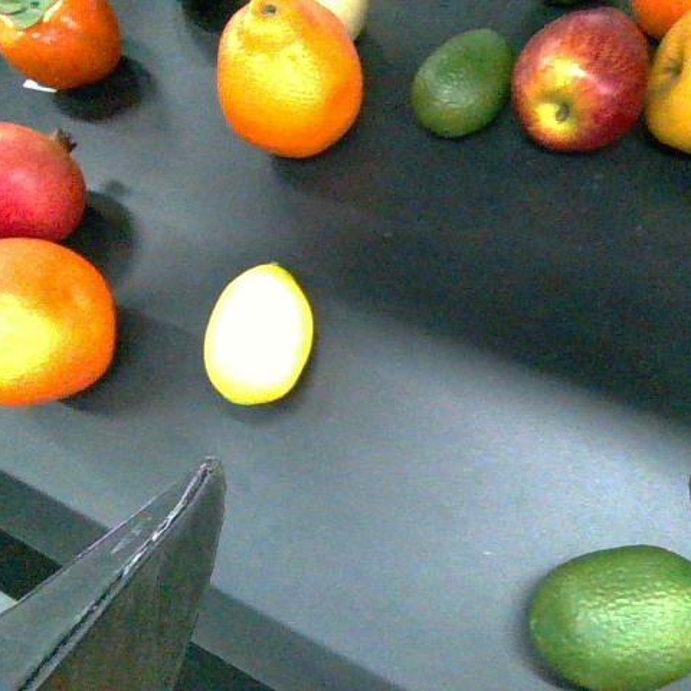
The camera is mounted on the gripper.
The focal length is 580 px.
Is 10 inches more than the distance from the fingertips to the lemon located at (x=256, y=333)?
yes
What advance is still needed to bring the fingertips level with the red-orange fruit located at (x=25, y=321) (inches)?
7 inches
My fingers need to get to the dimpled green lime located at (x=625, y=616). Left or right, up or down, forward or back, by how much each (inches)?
right by 3 inches / down by 5 inches / forward by 3 inches
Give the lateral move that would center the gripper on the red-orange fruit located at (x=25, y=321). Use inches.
left by 8 inches
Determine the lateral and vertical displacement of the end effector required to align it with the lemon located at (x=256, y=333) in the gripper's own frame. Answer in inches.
left by 3 inches / down by 3 inches
